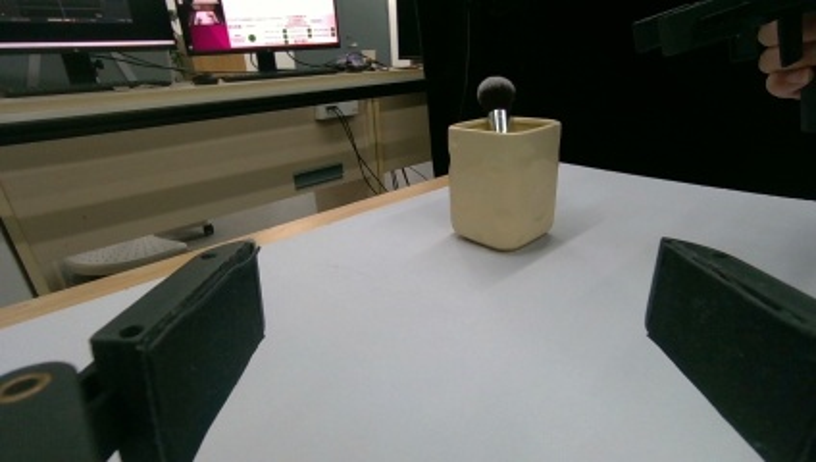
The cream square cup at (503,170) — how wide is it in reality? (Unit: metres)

Close to 0.098 metres.

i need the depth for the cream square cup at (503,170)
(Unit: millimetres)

349 millimetres.

